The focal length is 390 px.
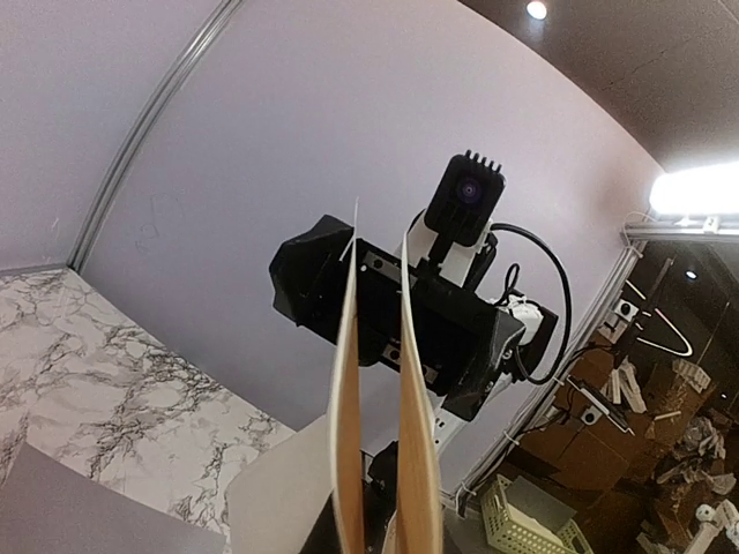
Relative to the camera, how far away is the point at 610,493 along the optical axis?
2.130 m

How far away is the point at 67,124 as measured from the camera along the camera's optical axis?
48.3 centimetres

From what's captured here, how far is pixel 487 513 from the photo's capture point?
75.0 cm

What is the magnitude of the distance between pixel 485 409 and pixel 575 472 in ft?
6.278

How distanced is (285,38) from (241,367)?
68.9 centimetres

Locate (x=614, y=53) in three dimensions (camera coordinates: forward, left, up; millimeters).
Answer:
(1857, -1513, 1469)

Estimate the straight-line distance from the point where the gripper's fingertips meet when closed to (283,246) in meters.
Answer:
0.114

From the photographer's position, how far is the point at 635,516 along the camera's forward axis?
7.192ft

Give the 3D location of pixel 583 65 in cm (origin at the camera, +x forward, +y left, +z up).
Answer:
(210.0, -140.3, 148.9)

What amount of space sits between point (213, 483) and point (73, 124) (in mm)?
630

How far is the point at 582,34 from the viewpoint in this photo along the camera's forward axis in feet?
6.113

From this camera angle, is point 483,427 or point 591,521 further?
point 591,521

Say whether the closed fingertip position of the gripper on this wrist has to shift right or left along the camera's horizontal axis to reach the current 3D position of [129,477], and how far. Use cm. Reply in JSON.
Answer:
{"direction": "left", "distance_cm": 29.1}

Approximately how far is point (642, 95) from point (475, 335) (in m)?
2.823

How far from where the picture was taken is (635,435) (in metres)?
2.097

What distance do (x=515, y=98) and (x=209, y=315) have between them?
771 millimetres

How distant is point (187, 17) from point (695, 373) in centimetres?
344.1

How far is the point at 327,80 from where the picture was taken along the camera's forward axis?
699 millimetres

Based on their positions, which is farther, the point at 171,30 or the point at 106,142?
the point at 106,142

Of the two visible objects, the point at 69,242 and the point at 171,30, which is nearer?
the point at 171,30

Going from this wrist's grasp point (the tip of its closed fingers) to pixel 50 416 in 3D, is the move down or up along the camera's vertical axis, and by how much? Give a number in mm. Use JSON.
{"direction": "down", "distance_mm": 105}

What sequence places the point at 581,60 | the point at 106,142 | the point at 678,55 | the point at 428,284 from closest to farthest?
the point at 428,284
the point at 106,142
the point at 678,55
the point at 581,60

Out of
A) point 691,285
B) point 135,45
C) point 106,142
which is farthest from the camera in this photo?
point 691,285

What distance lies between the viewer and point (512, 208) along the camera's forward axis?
73.6 centimetres

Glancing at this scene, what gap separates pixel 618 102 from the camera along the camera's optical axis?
2.150 meters

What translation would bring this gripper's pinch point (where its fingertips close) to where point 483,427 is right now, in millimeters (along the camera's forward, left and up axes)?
(687, -228, -254)

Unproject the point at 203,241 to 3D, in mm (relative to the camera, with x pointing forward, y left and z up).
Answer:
(725, 346, 86)
